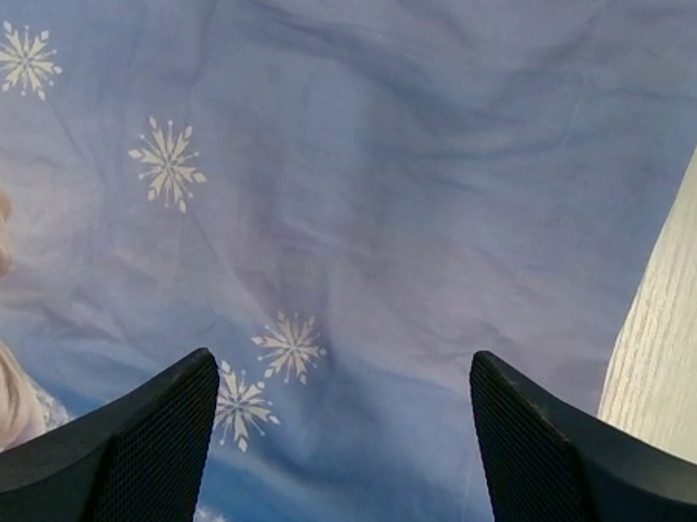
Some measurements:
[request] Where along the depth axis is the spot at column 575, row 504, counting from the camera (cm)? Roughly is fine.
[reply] Roughly 8cm
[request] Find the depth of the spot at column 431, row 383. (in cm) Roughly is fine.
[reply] Roughly 28cm
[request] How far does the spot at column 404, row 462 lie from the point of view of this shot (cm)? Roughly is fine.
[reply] Roughly 29cm
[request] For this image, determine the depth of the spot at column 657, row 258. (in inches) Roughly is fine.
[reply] Roughly 10in
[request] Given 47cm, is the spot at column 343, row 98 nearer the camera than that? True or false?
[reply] True
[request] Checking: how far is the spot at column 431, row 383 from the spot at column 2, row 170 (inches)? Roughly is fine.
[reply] Roughly 9in
